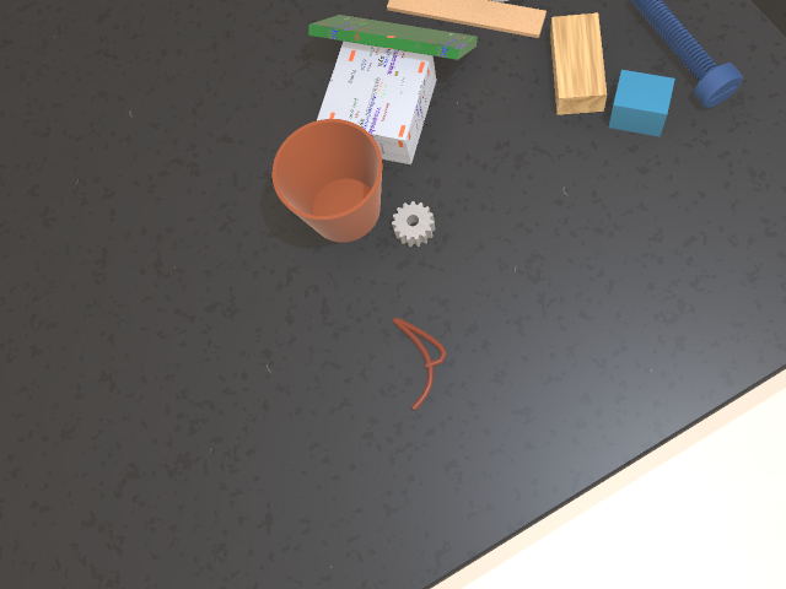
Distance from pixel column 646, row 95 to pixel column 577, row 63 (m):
0.066
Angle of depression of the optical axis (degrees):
70
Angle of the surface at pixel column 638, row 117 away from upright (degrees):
0
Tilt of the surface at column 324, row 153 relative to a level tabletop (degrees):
80
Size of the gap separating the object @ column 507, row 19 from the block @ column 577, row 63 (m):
0.009
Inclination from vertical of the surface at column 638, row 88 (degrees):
90
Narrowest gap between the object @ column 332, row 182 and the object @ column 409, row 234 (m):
0.013
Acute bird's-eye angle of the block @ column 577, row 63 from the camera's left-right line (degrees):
89
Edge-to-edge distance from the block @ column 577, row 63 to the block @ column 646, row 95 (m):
0.007
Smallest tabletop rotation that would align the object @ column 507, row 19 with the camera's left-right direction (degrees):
18
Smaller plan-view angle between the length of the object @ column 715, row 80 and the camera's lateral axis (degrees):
61
